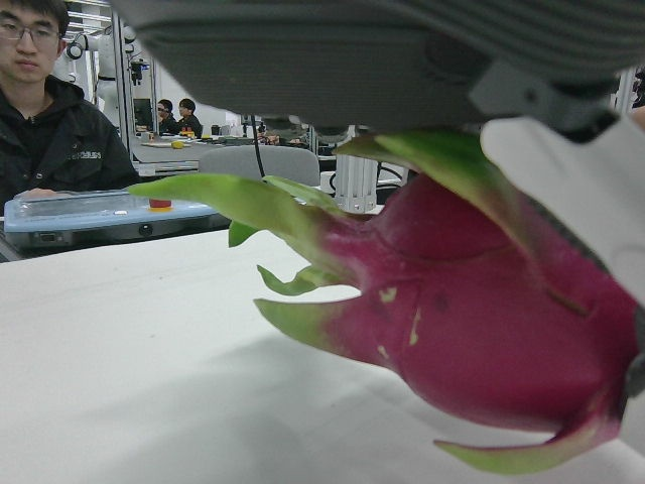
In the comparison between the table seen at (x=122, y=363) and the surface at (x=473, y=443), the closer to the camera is the surface at (x=473, y=443).
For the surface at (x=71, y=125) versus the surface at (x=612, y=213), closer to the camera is the surface at (x=612, y=213).
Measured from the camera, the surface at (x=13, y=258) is 52.0 cm away.
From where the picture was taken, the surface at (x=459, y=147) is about 10.9 cm away.
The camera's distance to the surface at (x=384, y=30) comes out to 7.5 cm.
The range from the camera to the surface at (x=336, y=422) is 22.5 cm.
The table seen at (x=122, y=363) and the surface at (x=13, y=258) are 34.2 cm apart.
